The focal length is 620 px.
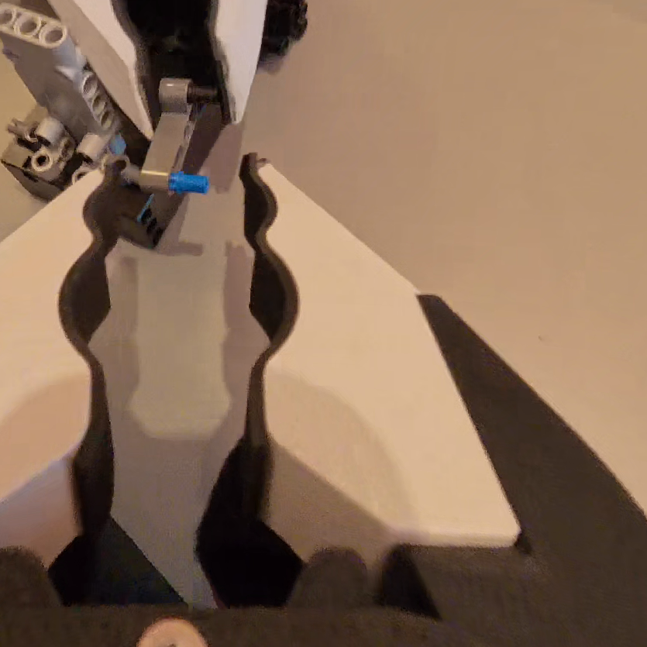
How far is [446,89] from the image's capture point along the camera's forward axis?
0.223 meters

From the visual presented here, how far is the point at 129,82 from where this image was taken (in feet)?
0.488

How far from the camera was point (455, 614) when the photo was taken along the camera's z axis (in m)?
0.065

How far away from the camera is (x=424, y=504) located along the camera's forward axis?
73 mm

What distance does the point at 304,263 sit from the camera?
10.2cm

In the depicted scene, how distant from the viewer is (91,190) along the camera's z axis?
0.110 m

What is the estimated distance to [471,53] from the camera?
227 millimetres
